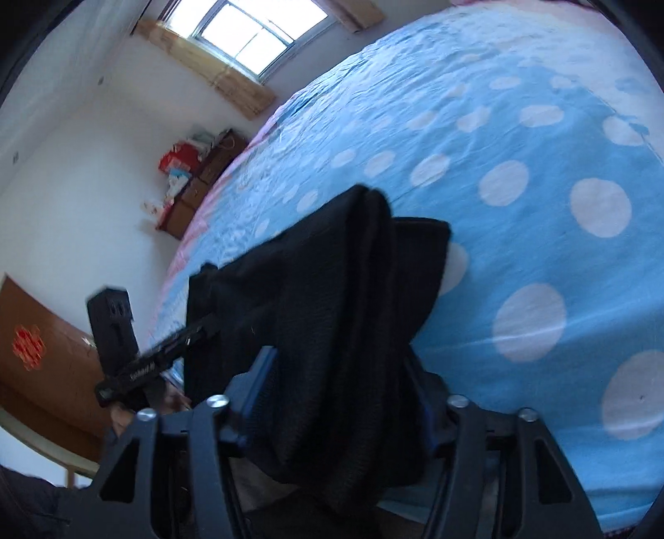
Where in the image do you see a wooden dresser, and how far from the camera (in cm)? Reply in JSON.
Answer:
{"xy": [203, 178], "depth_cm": 192.3}

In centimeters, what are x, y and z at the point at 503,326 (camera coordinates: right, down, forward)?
(6.2, 1.5, 7.8)

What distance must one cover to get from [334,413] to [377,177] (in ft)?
0.544

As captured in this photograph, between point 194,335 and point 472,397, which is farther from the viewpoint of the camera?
point 194,335

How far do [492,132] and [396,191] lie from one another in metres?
0.078

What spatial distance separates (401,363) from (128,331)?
26.9cm

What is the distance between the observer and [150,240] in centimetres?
191.5

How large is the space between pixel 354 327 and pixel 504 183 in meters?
0.102

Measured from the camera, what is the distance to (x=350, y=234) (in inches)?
4.58

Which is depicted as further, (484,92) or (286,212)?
(286,212)

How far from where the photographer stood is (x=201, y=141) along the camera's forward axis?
2243 millimetres

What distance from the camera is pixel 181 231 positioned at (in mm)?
2023

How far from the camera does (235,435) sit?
0.062 m

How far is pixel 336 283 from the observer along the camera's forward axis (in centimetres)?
11.1

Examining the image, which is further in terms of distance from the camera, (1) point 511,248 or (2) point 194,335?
(2) point 194,335

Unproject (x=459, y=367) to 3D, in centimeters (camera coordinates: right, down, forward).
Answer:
(4.7, 3.1, 8.4)

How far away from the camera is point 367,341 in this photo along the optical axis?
103 millimetres

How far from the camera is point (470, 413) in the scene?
0.064 metres
